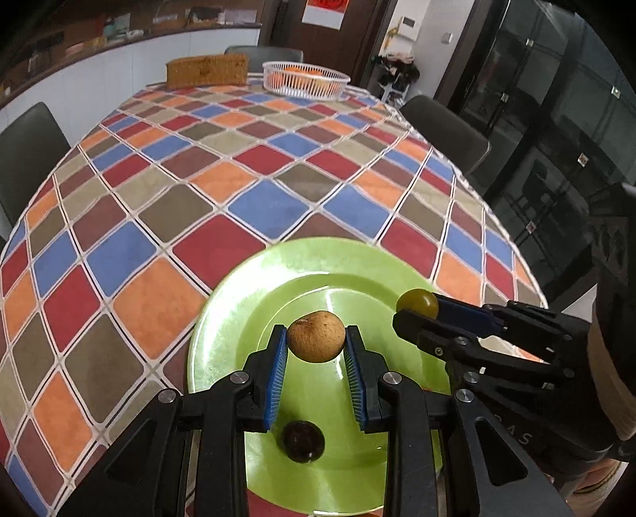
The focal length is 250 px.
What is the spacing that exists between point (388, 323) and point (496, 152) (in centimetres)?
154.7

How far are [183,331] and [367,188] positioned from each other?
28.2 cm

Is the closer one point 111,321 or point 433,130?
point 111,321

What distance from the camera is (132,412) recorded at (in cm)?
11.4

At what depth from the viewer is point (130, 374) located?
0.426 ft

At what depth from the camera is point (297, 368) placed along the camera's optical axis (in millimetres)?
162

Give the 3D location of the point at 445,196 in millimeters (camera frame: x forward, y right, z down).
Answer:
(375, 230, -130)

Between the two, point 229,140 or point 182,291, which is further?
point 229,140

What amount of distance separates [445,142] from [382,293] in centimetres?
54.9

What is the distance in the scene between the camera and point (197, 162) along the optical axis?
0.281 metres

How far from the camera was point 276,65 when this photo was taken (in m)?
0.560

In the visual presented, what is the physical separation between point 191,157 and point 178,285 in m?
0.210

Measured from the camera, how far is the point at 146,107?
394 mm

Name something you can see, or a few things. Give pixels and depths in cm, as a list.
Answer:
- plate (238, 302): 16.8 cm
- dark fruit (303, 440): 11.6 cm
- brown fruit (315, 336): 10.4 cm
- checked tablecloth (246, 167): 29.1 cm
- white basket (304, 79): 49.5 cm

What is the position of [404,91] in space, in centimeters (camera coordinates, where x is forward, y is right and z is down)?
(149.7, 72.1, -144.7)

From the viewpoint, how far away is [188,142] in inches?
12.18

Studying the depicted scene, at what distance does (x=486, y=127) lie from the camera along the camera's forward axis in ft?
3.541

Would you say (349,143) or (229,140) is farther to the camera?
(349,143)
